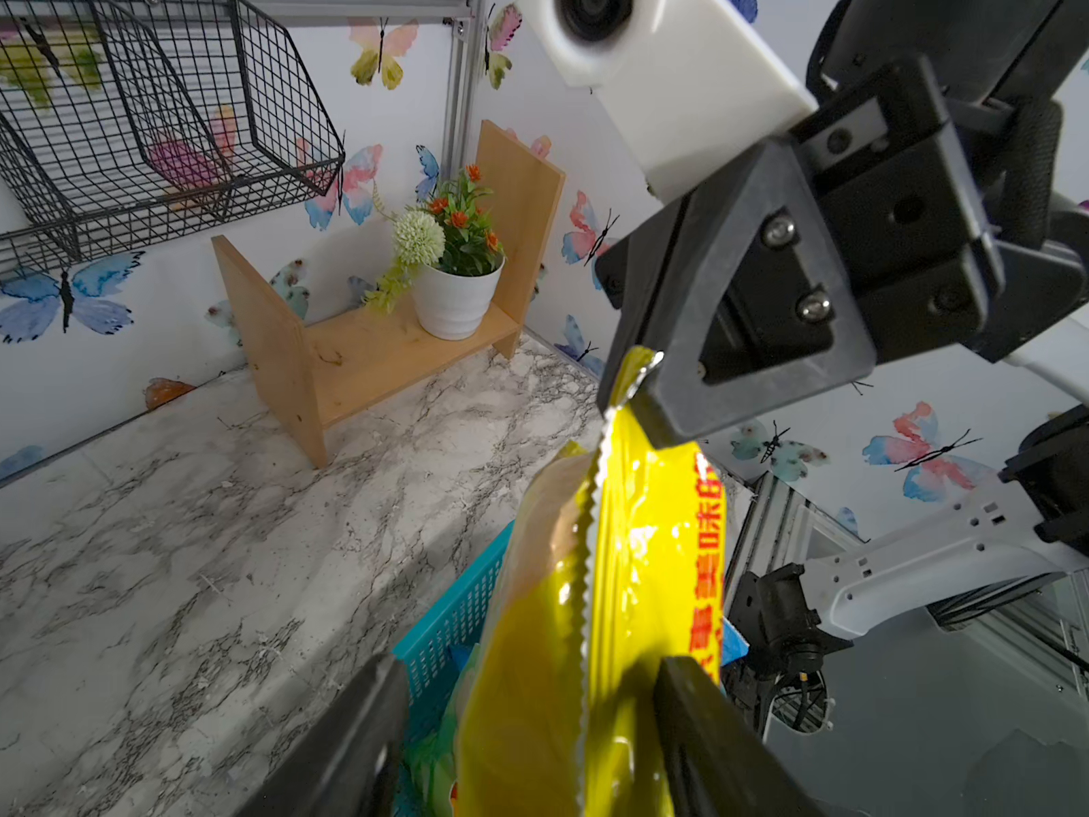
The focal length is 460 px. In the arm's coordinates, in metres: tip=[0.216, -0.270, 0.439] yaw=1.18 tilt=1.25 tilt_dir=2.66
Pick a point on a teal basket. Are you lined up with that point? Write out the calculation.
Teal basket: at (449, 625)
Spot straight below the gripper: (530, 676)
Offset right in the picture: about 0.011 m (measured in the arm's xy plane; from this camera angle, the point appears left of the landing spot)
Offset up in the picture: about 0.138 m
Picture right, in the arm's axes = (cos(yaw), sin(yaw)) = (cos(1.18), sin(1.18)) = (0.381, 0.925)
Picture up, in the arm's axes = (-sin(yaw), cos(yaw)) = (-0.925, 0.381)
Move = offset right * picture right + offset up * picture up = 0.011 * (0.381, 0.925) + 0.138 * (-0.925, 0.381) = (-0.123, 0.063) m
Goal = tip + move = (0.216, -0.270) + (-0.123, 0.063) = (0.093, -0.207) m
Distance to move = sqrt((-0.123)^2 + 0.063^2) = 0.138 m
Lined up (within 0.02 m)? 0.138 >= 0.02, so no
